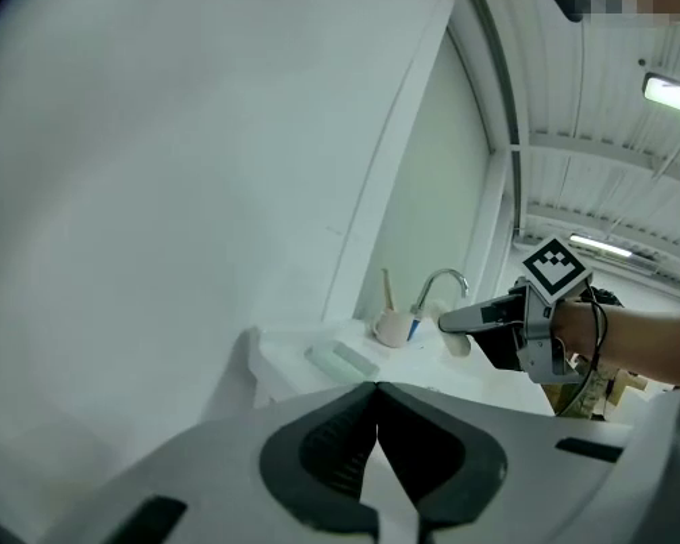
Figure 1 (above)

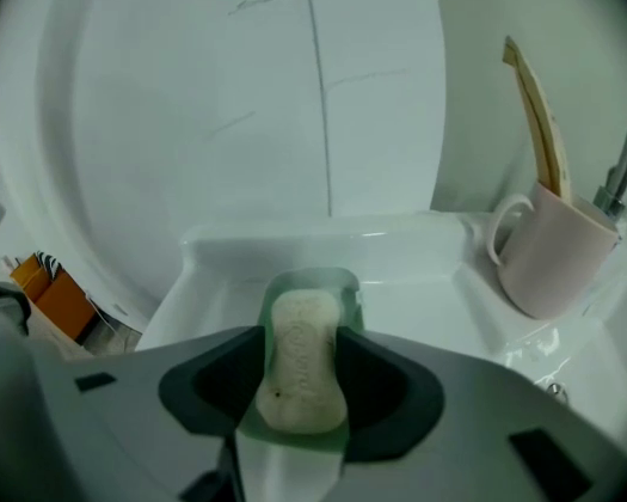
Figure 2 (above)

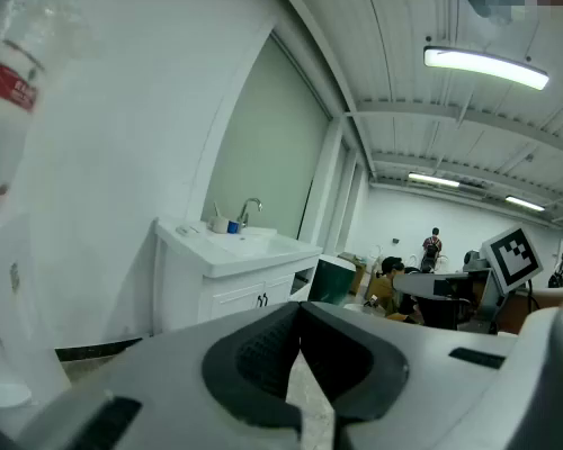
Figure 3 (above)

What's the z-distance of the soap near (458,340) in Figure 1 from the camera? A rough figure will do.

about 23 centimeters

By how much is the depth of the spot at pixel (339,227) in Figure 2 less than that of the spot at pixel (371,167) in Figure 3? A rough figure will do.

383 centimeters

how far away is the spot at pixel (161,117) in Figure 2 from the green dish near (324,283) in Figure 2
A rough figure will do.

about 22 centimeters

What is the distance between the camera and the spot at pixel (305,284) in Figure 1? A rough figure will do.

about 39 centimeters

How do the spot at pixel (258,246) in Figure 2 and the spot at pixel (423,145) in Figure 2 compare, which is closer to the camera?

the spot at pixel (423,145) in Figure 2

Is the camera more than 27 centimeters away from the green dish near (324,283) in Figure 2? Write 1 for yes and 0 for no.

0

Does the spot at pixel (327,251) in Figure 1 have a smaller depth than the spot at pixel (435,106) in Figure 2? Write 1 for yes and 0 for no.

0

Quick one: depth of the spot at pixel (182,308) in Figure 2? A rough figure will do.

about 13 centimeters

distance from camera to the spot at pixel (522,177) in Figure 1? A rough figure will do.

about 202 centimeters

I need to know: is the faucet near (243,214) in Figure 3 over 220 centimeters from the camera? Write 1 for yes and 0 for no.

0

